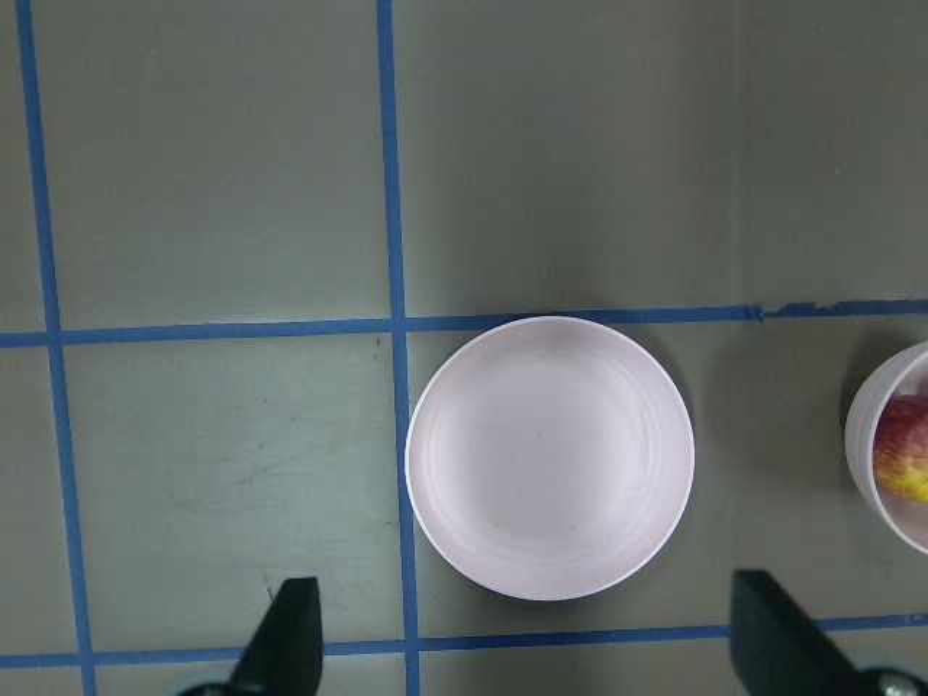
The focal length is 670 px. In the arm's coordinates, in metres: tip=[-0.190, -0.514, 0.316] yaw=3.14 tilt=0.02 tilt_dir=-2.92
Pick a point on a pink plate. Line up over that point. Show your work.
Pink plate: at (548, 441)
Going straight down, the gripper lands at: (476, 386)
Gap right in the picture ≈ 0.051 m
Gap up in the picture ≈ -0.041 m
Picture right, in the arm's axes = (cos(yaw), sin(yaw)) = (cos(3.14), sin(3.14)) = (-1.000, 0.002)
Picture up, in the arm's axes = (-sin(yaw), cos(yaw)) = (-0.002, -1.000)
Move = gap right × picture right + gap up × picture up = 0.051 × (-1.000, 0.002) + (-0.041) × (-0.002, -1.000) = (-0.051, 0.041) m
Target = tip + move = (-0.190, -0.514) + (-0.051, 0.041) = (-0.241, -0.473) m
Length of the move = √((-0.051)² + 0.041²) = 0.065 m
Lined up to begin with (within 0.02 m)? 0.065 ≥ 0.02, so no
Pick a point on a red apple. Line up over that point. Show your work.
Red apple: at (901, 442)
Going straight down, the gripper lands at: (476, 386)
Gap right in the picture ≈ 0.271 m
Gap up in the picture ≈ -0.033 m
Picture right, in the arm's axes = (cos(yaw), sin(yaw)) = (cos(3.14), sin(3.14)) = (-1.000, 0.002)
Picture up, in the arm's axes = (-sin(yaw), cos(yaw)) = (-0.002, -1.000)
Move = gap right × picture right + gap up × picture up = 0.271 × (-1.000, 0.002) + (-0.033) × (-0.002, -1.000) = (-0.271, 0.034) m
Target = tip + move = (-0.190, -0.514) + (-0.271, 0.034) = (-0.461, -0.480) m
Length of the move = √((-0.271)² + 0.034²) = 0.273 m
Lined up to begin with (within 0.02 m)? 0.273 ≥ 0.02, so no
